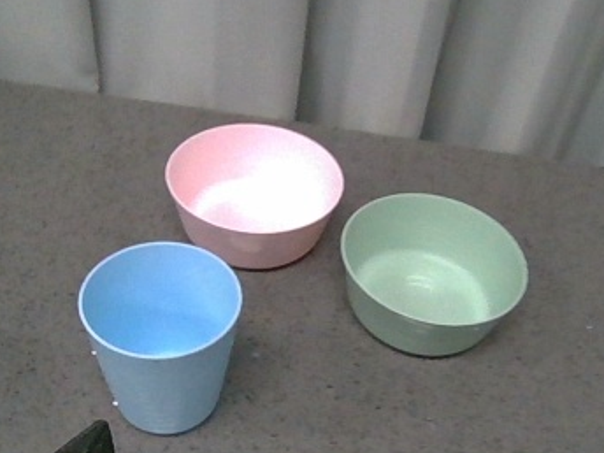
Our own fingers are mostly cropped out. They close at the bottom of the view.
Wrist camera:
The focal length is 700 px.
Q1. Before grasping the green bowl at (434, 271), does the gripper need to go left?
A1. no

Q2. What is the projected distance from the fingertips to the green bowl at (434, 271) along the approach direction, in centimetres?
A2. about 35.7 cm

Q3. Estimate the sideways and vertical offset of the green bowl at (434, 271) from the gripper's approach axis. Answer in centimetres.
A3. right by 6.2 cm; down by 17.0 cm

